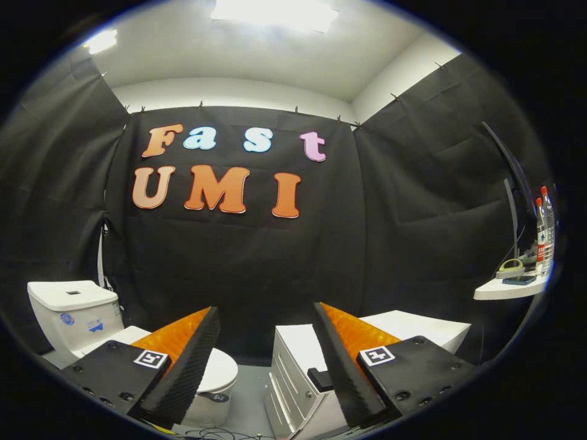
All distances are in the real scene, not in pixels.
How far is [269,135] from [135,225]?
3.957 feet

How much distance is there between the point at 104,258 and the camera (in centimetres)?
99.9

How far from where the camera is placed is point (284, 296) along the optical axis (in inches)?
45.20

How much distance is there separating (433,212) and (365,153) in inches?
28.59

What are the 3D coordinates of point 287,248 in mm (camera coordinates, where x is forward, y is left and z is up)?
(1196, 37, -196)

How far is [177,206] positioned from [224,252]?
1.495 feet

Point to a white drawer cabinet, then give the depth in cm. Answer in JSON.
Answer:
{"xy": [295, 366], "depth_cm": 34.9}

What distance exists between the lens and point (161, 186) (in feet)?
3.660

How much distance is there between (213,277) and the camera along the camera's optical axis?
42.91 inches

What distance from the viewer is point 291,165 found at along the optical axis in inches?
51.49

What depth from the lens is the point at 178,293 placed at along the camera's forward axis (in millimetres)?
1044

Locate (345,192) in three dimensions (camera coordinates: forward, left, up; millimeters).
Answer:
(1337, -357, 214)

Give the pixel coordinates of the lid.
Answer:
(219,370)

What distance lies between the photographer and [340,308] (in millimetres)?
1193

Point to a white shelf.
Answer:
[506, 288]

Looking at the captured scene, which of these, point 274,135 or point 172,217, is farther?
point 274,135

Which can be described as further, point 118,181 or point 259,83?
point 259,83

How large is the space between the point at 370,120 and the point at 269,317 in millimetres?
1819

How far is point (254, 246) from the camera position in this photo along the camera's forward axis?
116.7cm

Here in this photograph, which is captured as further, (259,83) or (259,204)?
(259,83)
